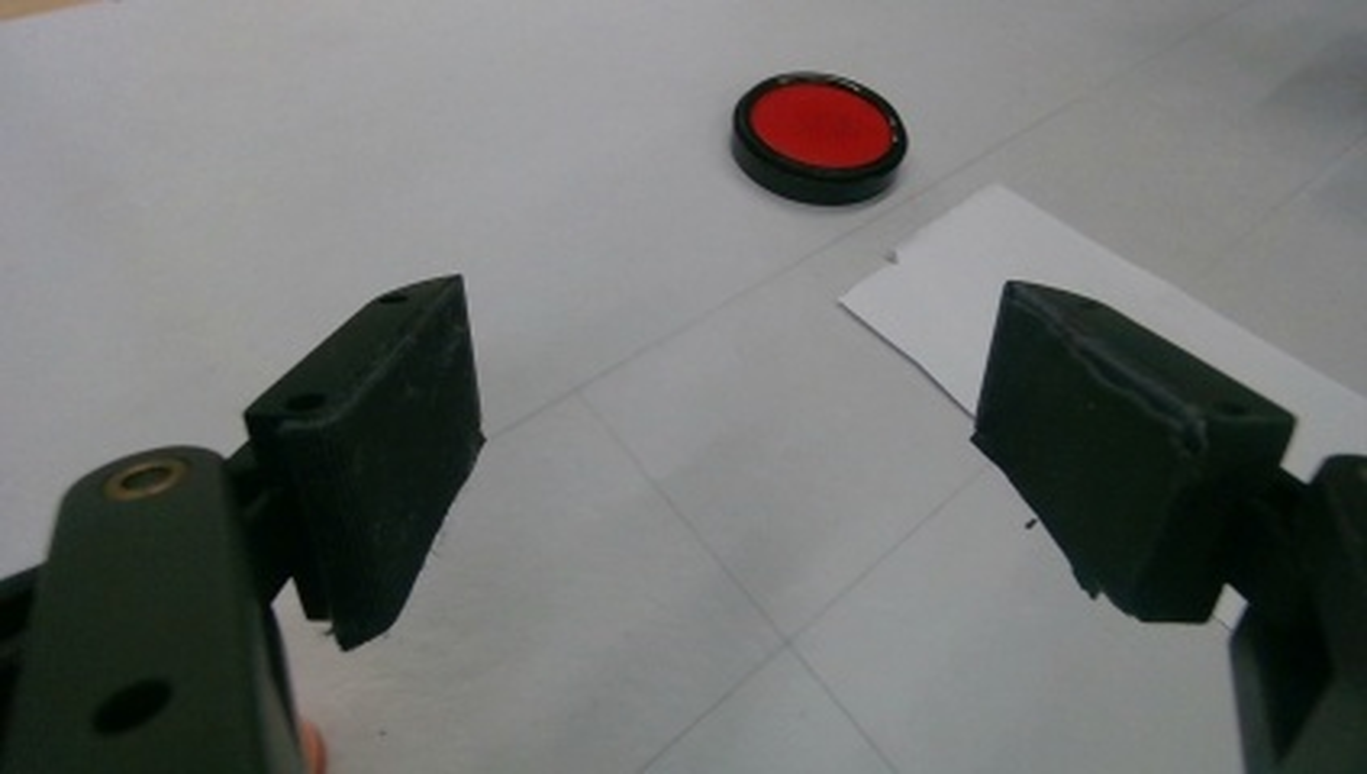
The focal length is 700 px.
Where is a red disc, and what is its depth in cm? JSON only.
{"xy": [814, 120], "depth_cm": 27.3}
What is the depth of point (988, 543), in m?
0.189
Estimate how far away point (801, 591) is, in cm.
17.6
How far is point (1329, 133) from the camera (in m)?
0.317
